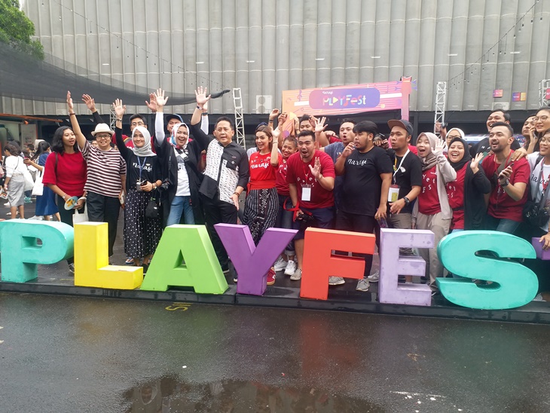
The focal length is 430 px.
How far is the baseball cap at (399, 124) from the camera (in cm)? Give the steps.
Opposite edges: (387, 121), (413, 130)
Physical span ≈ 27.1 cm
Span in the image = √((413 − 387)² + (130 − 121)²) = 28 px
Distance from the camera = focal length × physical span / span in the image = 430 × 27.1 / 28 = 416.2 cm
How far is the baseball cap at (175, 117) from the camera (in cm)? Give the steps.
Opposite edges: (166, 119), (183, 120)
Physical span ≈ 19.7 cm
Span in the image = √((183 − 166)² + (120 − 119)²) = 17 px
Distance from the camera = focal length × physical span / span in the image = 430 × 19.7 / 17 = 498.3 cm
